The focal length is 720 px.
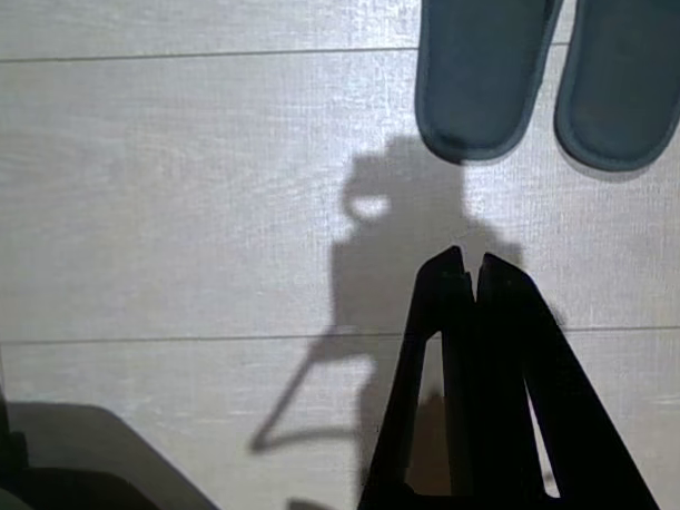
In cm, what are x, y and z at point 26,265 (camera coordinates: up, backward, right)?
(-0.8, -53.8, -22.2)

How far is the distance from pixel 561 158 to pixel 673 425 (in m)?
0.21

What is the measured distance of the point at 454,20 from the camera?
0.47 meters

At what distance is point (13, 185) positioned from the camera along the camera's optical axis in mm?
534

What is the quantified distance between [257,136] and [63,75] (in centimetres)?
13.8

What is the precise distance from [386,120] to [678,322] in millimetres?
251

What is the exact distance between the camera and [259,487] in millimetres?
535

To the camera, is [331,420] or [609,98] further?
[331,420]

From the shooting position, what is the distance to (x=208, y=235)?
1.712 feet

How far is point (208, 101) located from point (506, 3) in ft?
0.69

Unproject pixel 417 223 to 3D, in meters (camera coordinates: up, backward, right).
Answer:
(0.022, -0.504, 0.055)

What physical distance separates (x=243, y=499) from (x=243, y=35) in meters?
0.33

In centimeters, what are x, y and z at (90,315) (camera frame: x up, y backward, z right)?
(-4.4, -53.7, -17.8)

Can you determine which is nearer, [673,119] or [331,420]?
[673,119]

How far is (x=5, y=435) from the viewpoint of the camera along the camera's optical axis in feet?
1.75

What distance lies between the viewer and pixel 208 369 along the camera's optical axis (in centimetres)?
53.1

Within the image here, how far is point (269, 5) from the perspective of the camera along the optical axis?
502 mm

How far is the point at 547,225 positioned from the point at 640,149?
8.0 centimetres

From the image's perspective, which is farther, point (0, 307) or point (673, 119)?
point (0, 307)

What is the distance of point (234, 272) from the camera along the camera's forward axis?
20.56 inches

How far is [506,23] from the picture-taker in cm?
47.0
